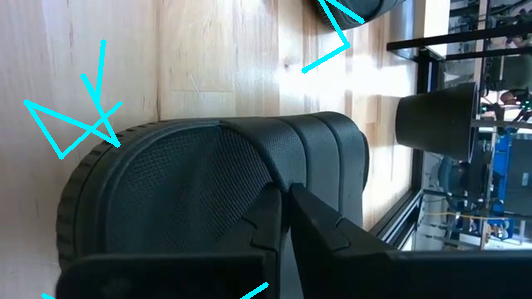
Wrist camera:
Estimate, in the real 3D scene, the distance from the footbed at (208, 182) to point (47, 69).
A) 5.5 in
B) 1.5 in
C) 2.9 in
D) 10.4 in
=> C
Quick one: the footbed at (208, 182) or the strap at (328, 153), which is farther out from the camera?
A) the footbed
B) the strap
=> B
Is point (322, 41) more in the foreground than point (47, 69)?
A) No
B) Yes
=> A
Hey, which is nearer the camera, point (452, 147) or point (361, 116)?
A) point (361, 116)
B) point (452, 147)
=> A
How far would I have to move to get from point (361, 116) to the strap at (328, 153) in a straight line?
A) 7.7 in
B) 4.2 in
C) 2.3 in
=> A
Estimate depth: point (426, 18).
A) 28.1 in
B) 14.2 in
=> B
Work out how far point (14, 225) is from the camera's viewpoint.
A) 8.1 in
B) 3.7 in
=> B
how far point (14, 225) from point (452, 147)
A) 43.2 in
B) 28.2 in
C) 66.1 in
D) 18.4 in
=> D
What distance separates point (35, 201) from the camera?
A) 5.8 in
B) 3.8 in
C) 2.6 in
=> B
